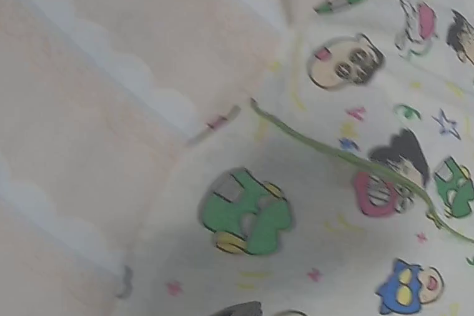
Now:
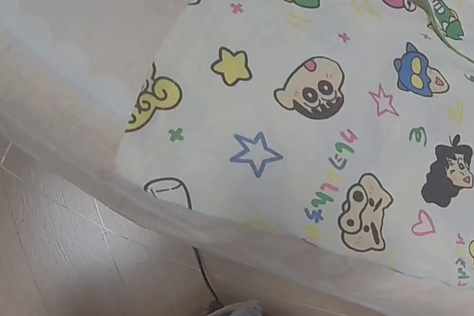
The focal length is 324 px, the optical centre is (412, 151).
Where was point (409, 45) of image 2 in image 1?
[397, 263]
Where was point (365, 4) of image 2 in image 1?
[341, 223]
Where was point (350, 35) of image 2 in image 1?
[321, 270]
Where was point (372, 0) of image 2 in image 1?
[351, 218]
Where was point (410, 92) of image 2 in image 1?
[394, 314]
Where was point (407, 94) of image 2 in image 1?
out of view
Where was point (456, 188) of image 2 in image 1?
out of view
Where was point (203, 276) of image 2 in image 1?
out of view
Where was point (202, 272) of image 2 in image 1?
out of view
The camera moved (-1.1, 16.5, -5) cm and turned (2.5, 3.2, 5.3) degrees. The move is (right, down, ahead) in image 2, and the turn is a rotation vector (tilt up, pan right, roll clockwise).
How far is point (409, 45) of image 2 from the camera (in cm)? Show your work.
Same point in image 1: (397, 263)
Lens distortion: small
Without the rotation = (397, 263) rotated by (-2.5, -3.2, -5.3) degrees = (390, 281)
Disparity in y = 281 − 45 = 236 px
Pixels from centre = 281 − 151 = 130 px
Depth = (focal length × move down − pixels from centre × move ahead) ÷ disparity = (324 × 16.5 − 130 × (-5)) ÷ 236 = (5346 − (-650)) ÷ 236 = 5996 ÷ 236 = 25.4 cm
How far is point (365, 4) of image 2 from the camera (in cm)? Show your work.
Same point in image 1: (341, 223)
Lens distortion: too large to triangulate
Depth ≈ 22.9 cm
